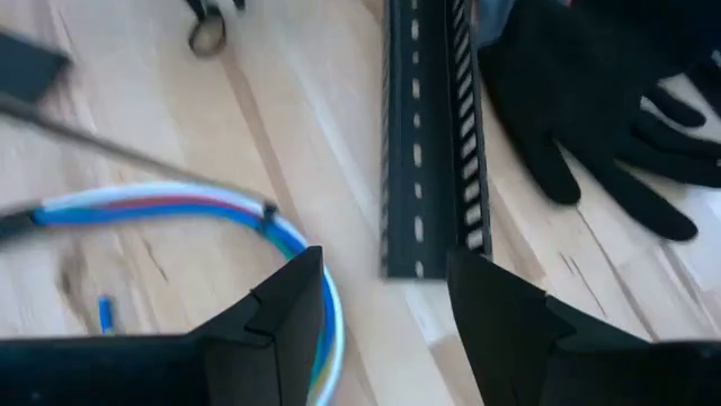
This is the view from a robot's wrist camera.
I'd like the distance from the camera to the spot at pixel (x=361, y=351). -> 19.8 cm
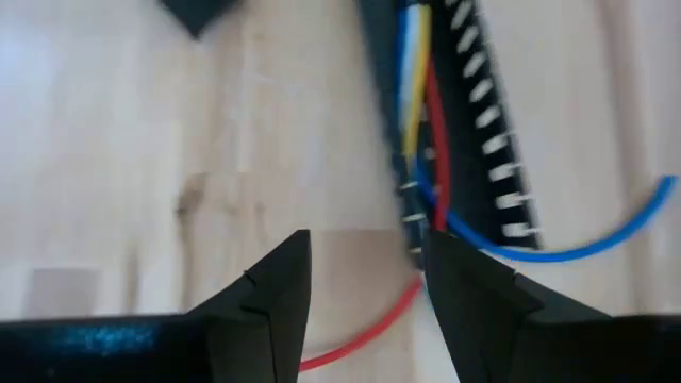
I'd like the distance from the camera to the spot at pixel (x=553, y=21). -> 19.9 cm
